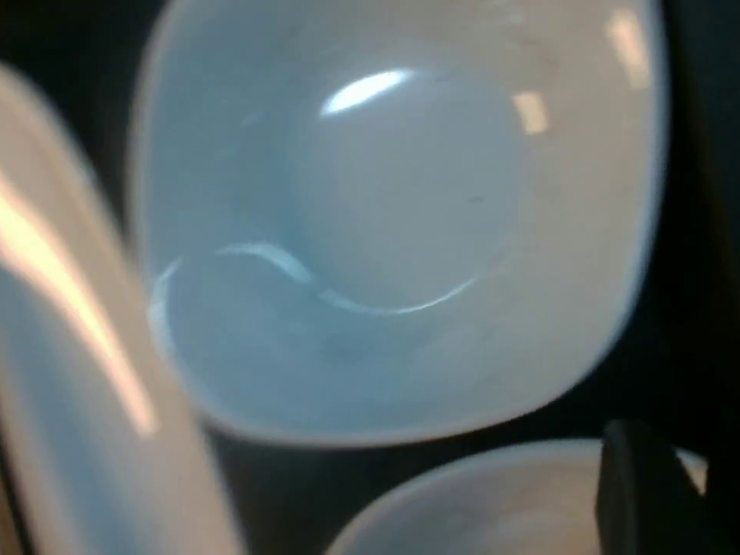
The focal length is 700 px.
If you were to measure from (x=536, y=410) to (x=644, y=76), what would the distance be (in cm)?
9.2

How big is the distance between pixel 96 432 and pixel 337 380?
7.1 cm

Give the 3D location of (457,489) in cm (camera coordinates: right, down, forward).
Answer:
(2.4, 5.8, 18.8)

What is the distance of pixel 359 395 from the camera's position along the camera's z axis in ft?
0.635

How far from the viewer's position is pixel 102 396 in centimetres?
20.5

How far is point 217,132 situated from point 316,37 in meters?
0.036

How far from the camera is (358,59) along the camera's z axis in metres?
0.187

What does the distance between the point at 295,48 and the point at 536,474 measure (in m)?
0.130

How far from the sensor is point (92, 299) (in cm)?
20.3

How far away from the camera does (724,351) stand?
173mm

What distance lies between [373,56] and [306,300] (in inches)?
2.66

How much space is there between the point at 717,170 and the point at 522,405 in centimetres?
7.7

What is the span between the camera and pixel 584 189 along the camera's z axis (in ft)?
0.593

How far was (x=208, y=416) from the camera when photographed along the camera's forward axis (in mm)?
196

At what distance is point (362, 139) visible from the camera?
0.620ft

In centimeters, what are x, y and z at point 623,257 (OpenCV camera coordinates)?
(6.7, -0.5, 18.0)

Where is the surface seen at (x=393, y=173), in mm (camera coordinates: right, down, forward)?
(6, -28, 188)

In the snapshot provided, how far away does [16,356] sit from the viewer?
20.7 centimetres
